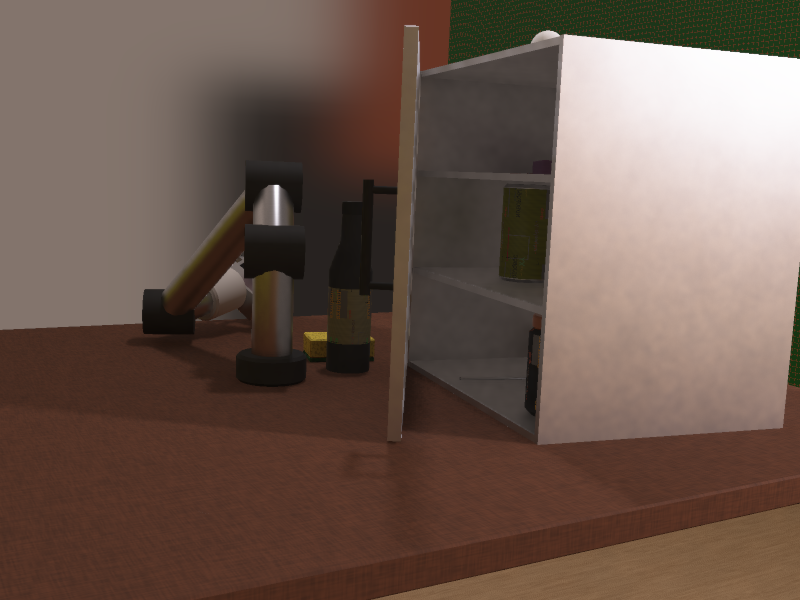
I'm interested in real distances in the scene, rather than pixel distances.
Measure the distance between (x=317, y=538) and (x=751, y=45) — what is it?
4.515 meters

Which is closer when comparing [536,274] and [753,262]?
[753,262]

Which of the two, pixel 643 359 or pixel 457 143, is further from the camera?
pixel 457 143

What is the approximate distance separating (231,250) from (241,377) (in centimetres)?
21.0

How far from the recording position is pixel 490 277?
1.187 m

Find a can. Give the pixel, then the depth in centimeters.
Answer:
[524, 233], 113.0 centimeters

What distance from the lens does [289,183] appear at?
1198 mm

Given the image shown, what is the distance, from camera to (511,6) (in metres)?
6.012

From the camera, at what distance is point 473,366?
1.277 m

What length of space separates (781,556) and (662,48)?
253.1cm

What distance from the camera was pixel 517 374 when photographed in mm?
1237

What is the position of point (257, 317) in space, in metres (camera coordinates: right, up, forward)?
(-0.180, -0.022, 1.150)

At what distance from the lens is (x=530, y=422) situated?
0.995m

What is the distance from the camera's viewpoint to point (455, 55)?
21.419 ft

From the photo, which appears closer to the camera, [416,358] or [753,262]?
[753,262]

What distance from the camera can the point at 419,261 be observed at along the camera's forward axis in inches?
50.41

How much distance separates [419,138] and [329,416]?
43.9cm

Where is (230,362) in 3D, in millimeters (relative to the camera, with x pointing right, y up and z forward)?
(-237, -87, 1274)
